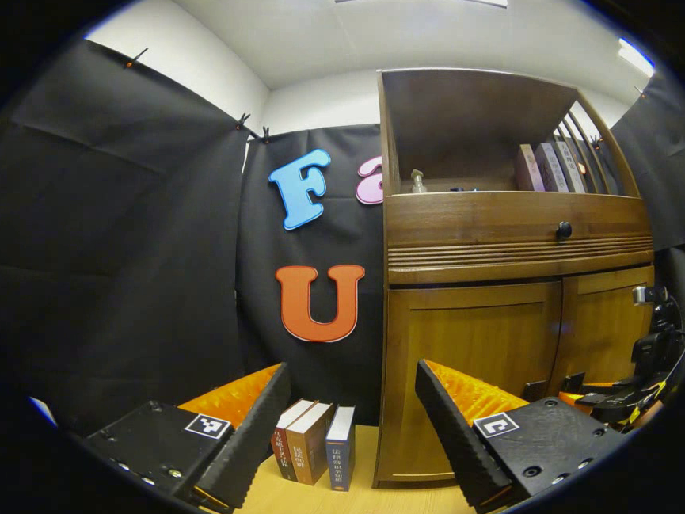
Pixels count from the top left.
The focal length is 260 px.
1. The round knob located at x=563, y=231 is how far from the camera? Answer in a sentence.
The round knob located at x=563, y=231 lies at roughly 271 mm from the camera.
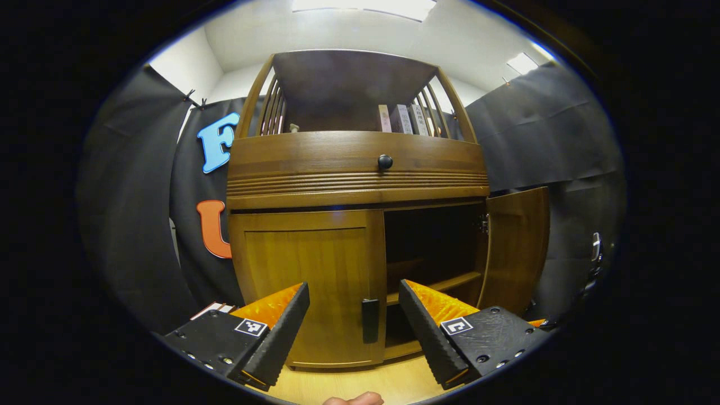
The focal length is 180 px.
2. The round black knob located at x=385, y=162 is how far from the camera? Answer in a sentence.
The round black knob located at x=385, y=162 lies at roughly 296 mm from the camera.
